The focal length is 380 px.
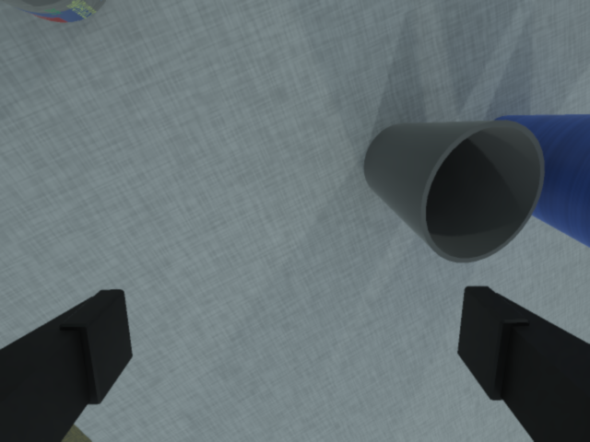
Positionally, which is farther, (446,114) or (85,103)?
(446,114)

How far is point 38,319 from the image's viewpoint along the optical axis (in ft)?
0.781

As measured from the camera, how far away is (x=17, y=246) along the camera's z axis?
22.0cm

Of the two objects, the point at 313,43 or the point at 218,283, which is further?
the point at 218,283

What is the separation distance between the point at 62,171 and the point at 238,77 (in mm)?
113

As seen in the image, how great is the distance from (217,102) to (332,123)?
7.6cm

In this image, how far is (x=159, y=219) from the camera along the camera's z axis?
240 millimetres

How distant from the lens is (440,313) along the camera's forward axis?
1.150 ft

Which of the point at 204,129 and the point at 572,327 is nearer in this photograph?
the point at 204,129

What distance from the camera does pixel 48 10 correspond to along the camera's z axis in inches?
5.88

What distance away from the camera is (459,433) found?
431 mm

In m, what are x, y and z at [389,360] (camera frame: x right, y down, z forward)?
(0.087, 0.129, 0.352)

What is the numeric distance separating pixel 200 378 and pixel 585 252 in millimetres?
389

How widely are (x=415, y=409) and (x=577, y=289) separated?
0.214 metres

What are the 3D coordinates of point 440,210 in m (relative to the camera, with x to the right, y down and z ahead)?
(0.099, -0.007, 0.260)

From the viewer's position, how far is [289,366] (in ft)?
1.038

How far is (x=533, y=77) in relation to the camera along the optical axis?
289 mm
